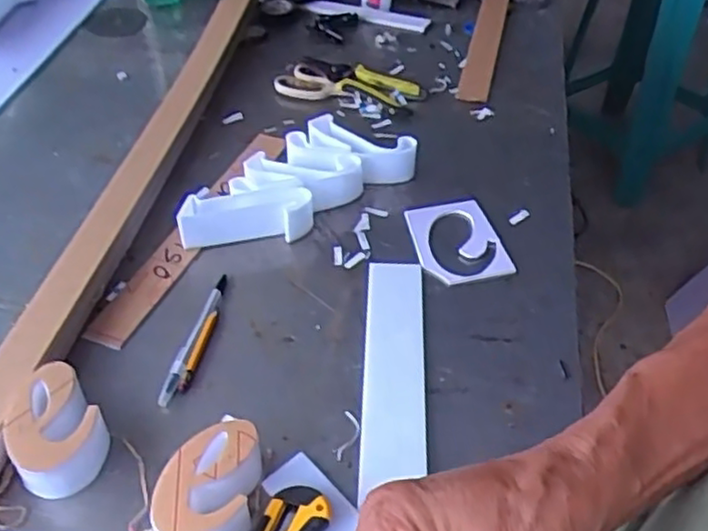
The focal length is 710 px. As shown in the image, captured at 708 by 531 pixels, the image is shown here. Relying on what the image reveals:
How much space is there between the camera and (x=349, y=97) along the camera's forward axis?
884 millimetres

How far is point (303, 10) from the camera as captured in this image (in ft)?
3.41

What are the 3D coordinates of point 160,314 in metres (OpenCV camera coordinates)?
(-0.174, 0.044, 0.637)

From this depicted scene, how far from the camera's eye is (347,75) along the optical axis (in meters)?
0.89

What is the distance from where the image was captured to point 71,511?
0.51 m

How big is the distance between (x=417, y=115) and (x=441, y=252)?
243 mm

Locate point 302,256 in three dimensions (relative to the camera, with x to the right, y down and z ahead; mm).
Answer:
(-51, -9, 699)

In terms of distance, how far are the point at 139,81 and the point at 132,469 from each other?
1.902 feet

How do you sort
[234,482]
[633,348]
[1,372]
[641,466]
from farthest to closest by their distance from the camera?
1. [633,348]
2. [1,372]
3. [234,482]
4. [641,466]

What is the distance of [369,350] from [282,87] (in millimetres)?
429

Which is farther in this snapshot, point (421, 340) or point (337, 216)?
point (337, 216)

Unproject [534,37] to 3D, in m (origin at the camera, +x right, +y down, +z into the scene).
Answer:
(0.267, -0.336, 1.043)

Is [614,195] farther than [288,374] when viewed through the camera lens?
Yes

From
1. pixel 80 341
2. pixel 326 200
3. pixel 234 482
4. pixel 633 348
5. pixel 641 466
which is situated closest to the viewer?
pixel 641 466

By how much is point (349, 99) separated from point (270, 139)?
0.416 ft

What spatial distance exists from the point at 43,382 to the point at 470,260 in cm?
39.4

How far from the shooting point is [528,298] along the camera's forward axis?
0.66m

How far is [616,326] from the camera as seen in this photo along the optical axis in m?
1.63

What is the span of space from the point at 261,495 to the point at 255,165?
0.35 metres

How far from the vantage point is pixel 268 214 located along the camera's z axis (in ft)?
2.26

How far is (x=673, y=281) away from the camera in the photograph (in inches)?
77.53

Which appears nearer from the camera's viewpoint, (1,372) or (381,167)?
(1,372)

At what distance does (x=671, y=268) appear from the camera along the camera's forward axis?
1.98 m
